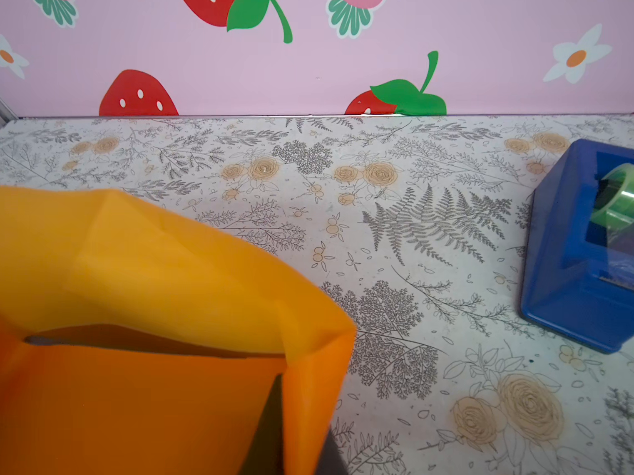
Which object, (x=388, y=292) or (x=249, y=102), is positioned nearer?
(x=388, y=292)

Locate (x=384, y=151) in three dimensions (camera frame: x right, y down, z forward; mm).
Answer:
(86, -105, 371)

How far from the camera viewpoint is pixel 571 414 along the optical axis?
211 millimetres

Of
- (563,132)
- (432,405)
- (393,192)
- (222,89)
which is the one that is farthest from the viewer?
(222,89)

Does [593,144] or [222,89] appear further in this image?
[222,89]

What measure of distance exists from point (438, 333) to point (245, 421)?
0.176m

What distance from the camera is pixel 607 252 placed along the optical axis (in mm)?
216

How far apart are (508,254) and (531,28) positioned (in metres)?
0.276

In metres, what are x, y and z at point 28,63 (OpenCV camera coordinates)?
(-0.473, -0.268, 0.414)

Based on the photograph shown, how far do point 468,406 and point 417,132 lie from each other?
30.7 centimetres

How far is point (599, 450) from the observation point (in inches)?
7.85

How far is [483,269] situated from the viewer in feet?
0.898

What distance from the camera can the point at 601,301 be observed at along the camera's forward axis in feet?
0.660

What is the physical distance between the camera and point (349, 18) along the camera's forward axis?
358 mm

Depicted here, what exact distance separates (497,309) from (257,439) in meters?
0.249

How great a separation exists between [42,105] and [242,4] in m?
0.428

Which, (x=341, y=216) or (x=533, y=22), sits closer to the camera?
(x=341, y=216)

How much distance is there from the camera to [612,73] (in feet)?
1.286

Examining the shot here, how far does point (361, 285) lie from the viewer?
26.6 centimetres

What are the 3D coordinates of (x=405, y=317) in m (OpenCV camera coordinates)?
(0.074, 0.064, 0.249)

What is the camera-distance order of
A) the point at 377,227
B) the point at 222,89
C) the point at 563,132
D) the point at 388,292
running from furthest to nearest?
the point at 222,89, the point at 563,132, the point at 377,227, the point at 388,292

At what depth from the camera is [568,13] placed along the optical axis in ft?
1.139

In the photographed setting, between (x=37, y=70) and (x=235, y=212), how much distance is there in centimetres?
45.1
